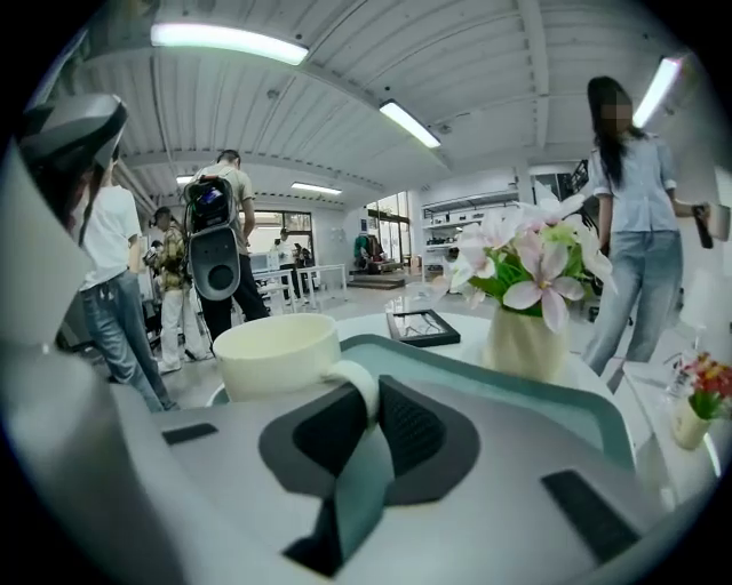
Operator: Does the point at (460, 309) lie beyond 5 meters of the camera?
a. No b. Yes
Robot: a
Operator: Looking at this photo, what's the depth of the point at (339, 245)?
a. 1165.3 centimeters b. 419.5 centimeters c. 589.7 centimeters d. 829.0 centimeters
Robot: c
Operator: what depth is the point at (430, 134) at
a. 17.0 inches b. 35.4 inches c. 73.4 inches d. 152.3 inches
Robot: c
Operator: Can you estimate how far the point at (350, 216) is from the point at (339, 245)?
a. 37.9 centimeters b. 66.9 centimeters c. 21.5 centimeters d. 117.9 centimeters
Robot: d
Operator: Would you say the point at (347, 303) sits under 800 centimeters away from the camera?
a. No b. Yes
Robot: b
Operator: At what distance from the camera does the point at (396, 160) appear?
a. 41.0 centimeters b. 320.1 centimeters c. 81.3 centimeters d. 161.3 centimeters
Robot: b
